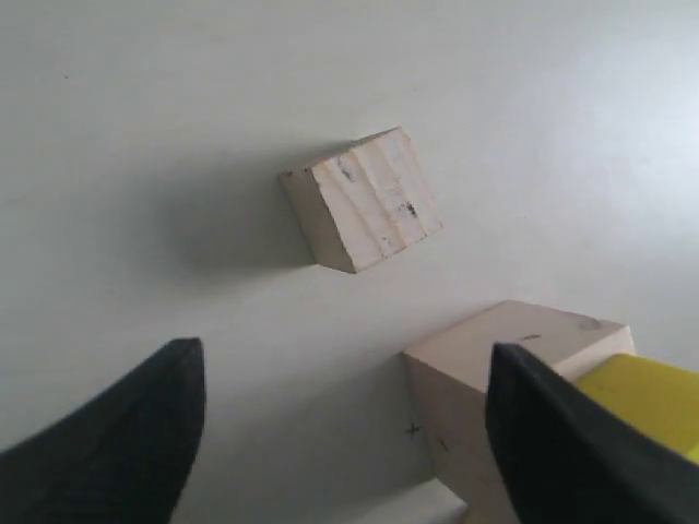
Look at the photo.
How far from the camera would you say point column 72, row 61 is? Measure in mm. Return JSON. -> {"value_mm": 228}
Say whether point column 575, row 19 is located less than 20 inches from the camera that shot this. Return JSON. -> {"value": true}
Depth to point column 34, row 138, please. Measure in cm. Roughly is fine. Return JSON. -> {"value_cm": 22}
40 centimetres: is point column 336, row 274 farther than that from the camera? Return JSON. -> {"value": false}
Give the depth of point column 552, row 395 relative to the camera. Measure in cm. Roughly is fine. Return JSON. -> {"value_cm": 9}
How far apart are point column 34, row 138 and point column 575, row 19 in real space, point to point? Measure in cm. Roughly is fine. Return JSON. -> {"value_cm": 31}
